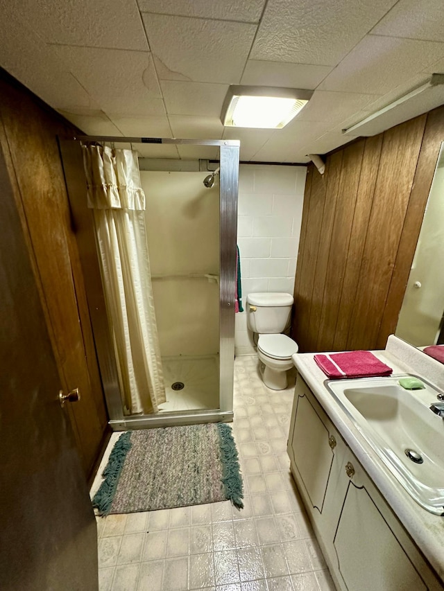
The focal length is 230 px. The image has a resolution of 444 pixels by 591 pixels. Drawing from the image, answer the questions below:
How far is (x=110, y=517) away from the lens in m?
1.24

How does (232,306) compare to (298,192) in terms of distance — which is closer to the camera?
(232,306)

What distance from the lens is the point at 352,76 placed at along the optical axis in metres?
0.88

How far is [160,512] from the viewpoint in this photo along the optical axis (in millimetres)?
1264

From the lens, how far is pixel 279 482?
4.60 feet

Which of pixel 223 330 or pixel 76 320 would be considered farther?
pixel 223 330

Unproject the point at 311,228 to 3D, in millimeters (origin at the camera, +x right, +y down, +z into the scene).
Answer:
(840, -634, 2150)

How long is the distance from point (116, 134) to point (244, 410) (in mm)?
2282

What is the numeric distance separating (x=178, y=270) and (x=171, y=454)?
5.04ft

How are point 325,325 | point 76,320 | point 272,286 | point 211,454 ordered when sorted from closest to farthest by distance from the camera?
point 76,320
point 211,454
point 325,325
point 272,286

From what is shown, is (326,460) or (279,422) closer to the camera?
(326,460)

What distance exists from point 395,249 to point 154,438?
201 centimetres

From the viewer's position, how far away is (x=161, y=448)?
1602mm

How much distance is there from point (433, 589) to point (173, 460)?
4.44ft

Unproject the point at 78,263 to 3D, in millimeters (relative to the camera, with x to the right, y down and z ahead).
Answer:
(-854, -189, 1354)

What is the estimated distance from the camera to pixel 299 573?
1039 millimetres

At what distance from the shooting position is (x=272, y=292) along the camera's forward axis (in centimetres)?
250

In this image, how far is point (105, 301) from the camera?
1532 mm

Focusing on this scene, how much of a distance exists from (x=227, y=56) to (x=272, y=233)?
1.64m

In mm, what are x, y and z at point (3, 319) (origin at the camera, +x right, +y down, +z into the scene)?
(-548, 61, 572)

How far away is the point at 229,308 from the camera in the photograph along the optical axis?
5.17ft

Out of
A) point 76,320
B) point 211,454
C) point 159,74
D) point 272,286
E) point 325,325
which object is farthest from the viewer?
point 272,286

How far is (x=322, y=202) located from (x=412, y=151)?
2.61 feet
